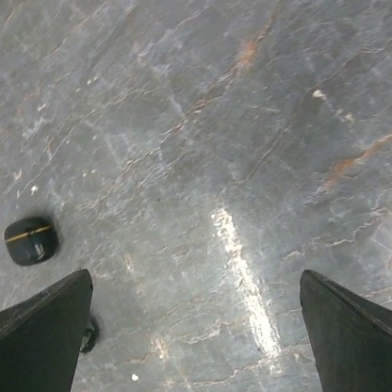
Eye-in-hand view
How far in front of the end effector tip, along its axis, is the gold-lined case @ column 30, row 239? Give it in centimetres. Approximately 12.9 cm.
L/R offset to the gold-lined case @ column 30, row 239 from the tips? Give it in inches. Left by 6.0 in.
